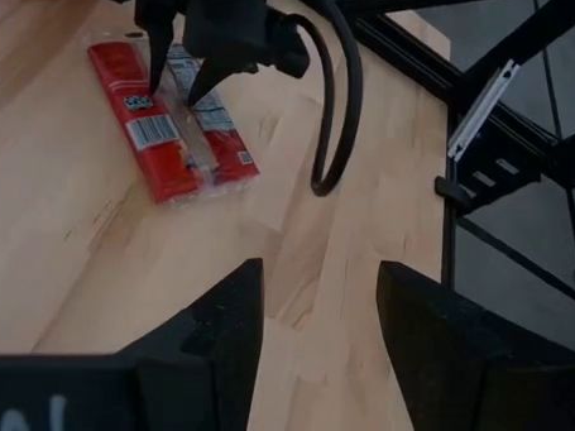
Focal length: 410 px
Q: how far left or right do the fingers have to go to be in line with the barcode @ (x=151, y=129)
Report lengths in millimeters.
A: With respect to the gripper tips, the lateral displacement of the barcode @ (x=151, y=129) is 128 millimeters left.
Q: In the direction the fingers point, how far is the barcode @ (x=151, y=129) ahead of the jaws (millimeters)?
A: The forward offset of the barcode @ (x=151, y=129) from the gripper's fingertips along the approach axis is 255 millimeters.
